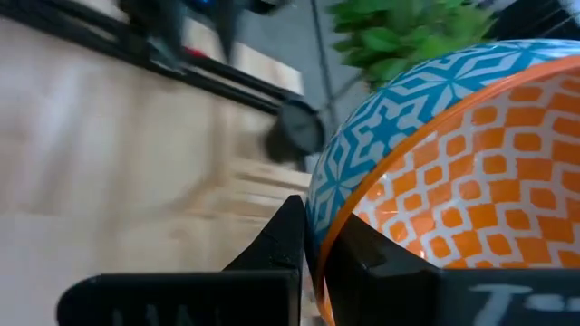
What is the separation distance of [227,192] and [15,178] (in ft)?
0.92

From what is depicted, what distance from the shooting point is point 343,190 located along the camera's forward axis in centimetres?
7.7

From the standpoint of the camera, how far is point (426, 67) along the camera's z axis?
85mm

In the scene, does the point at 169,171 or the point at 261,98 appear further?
the point at 261,98

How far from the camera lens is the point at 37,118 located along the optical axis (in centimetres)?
39.5

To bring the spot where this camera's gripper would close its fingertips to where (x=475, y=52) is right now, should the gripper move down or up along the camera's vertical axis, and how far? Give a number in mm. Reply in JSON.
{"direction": "up", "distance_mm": 49}

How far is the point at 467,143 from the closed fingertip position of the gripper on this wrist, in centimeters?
7.0

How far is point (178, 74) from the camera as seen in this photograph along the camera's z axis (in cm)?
55.1

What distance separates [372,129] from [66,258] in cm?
41.5

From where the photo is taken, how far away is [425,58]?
320 millimetres

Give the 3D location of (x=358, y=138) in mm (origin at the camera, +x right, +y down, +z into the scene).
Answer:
(19, -7, 83)

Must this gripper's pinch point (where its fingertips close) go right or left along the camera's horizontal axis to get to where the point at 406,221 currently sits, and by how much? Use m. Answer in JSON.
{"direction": "right", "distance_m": 0.043}

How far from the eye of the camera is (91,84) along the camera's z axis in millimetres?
458

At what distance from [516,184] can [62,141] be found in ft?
1.62

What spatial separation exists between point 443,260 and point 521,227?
0.120 feet

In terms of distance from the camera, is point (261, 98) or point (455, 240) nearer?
point (455, 240)

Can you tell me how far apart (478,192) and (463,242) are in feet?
0.08

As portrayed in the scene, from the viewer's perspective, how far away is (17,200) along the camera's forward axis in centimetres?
34.7

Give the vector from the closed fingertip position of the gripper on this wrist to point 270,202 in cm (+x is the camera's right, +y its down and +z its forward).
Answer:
(-4.8, 5.6, 45.4)

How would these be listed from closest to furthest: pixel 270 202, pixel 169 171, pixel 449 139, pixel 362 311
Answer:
1. pixel 362 311
2. pixel 449 139
3. pixel 169 171
4. pixel 270 202

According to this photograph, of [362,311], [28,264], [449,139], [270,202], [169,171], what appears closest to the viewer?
[362,311]

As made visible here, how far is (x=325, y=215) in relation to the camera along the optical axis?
0.08 m

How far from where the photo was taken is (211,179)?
51.2cm

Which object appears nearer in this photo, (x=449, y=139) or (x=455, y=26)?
(x=449, y=139)

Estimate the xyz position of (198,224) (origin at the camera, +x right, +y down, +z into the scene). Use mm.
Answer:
(-144, 96, 463)

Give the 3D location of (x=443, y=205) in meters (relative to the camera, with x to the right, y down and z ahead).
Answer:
(0.072, 0.020, 0.137)

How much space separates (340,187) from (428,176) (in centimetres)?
6.8
